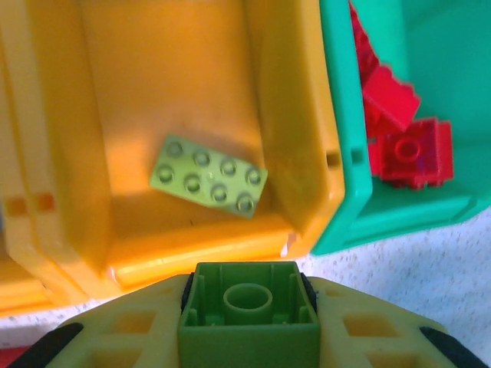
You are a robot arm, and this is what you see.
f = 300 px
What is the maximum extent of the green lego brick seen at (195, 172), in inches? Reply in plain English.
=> The estimate for the length of the green lego brick seen at (195, 172) is 2.4 in.
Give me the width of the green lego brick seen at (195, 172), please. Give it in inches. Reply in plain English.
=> The real width of the green lego brick seen at (195, 172) is roughly 1.3 in.
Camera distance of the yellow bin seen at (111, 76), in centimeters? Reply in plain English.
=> Relative to the camera, the yellow bin seen at (111, 76) sits at a depth of 17.7 cm.
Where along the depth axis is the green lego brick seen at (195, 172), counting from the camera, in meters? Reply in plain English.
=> The green lego brick seen at (195, 172) appears at a camera distance of 0.170 m.
